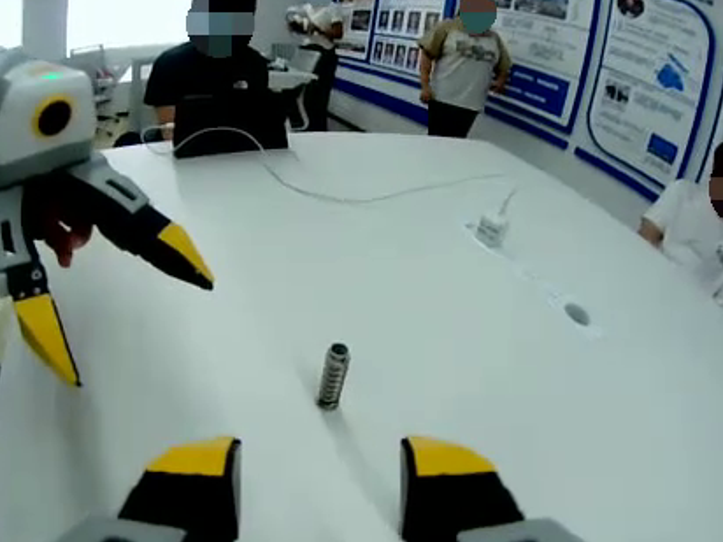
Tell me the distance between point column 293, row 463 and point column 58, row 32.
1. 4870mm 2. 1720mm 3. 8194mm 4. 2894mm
1
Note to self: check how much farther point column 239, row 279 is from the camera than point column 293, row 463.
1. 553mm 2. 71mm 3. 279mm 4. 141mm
4
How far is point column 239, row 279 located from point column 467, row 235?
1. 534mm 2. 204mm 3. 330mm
3
